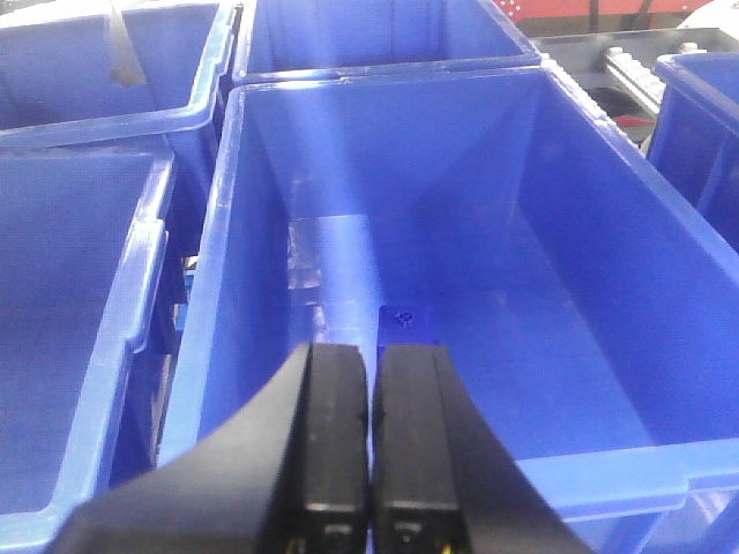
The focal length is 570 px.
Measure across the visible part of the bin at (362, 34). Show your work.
Actual span ≈ 34.5 cm
Opposite edges: (238, 43), (512, 24)
Apparent span = √((512 - 238)² + (43 - 24)²) = 275 px
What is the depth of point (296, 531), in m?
0.081
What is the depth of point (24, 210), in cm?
51.5
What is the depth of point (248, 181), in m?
0.518
